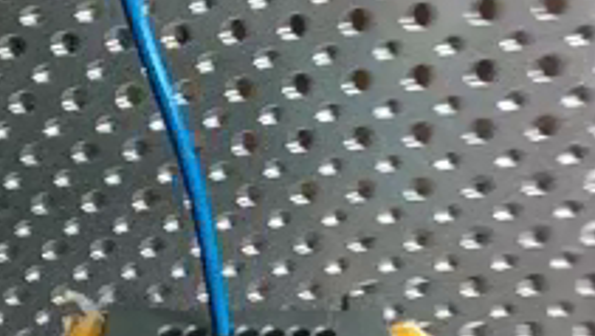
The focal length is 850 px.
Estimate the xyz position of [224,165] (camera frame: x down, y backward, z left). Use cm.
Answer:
(-0.1, -30.7, 2.7)

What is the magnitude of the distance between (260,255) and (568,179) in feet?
0.36

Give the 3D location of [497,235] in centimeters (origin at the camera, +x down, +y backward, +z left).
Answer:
(2.4, -30.7, -7.1)

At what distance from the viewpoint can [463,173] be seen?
11.79 inches

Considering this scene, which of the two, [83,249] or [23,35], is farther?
[83,249]

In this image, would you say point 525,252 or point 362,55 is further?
point 525,252

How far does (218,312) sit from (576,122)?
0.20 m

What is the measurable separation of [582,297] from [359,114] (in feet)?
0.35

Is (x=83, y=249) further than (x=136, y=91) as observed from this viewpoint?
Yes

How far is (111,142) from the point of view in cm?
30.5

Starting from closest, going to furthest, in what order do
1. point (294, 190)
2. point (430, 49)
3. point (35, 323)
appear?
point (430, 49) < point (294, 190) < point (35, 323)

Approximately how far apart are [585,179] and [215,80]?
13.0cm

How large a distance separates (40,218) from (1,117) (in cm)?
4.2

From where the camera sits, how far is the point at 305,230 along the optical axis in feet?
1.03

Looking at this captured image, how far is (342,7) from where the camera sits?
0.921 ft

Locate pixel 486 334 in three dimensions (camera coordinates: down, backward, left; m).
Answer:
(0.063, -0.323, -0.071)

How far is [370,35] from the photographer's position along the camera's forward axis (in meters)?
0.28

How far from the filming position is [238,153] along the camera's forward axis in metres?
0.30

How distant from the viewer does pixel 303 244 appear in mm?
318

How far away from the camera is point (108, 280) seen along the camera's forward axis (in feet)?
1.07

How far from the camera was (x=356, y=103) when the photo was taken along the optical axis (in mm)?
293

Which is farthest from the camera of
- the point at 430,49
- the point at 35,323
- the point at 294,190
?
the point at 35,323

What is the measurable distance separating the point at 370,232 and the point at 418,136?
0.04 meters
